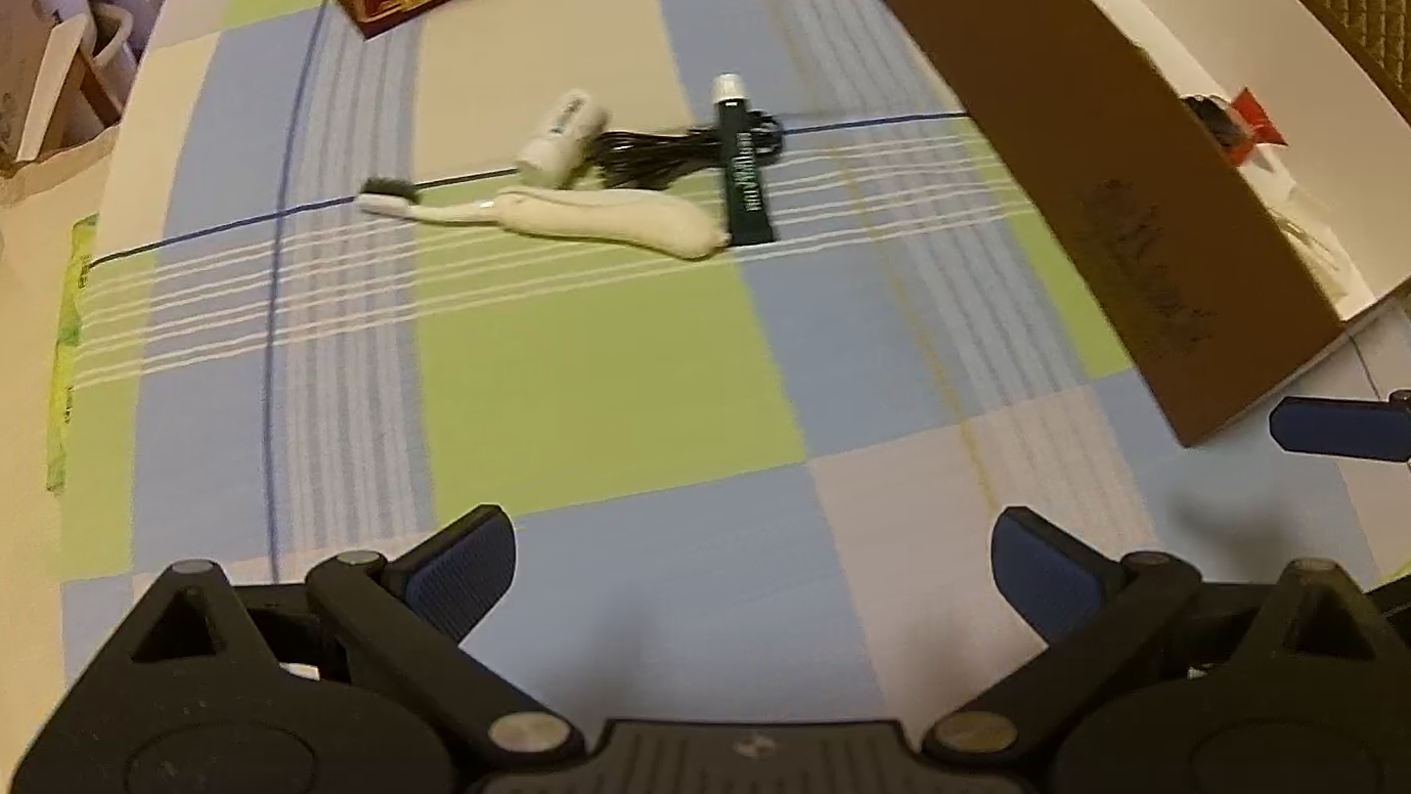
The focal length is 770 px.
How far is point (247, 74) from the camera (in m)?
0.369
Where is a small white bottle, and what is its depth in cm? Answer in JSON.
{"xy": [564, 137], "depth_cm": 34.3}
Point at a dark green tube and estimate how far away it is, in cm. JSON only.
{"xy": [745, 168], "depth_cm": 35.1}
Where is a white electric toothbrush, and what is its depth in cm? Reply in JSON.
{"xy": [579, 214], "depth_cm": 33.9}
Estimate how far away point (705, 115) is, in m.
0.394
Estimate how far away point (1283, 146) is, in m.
0.443
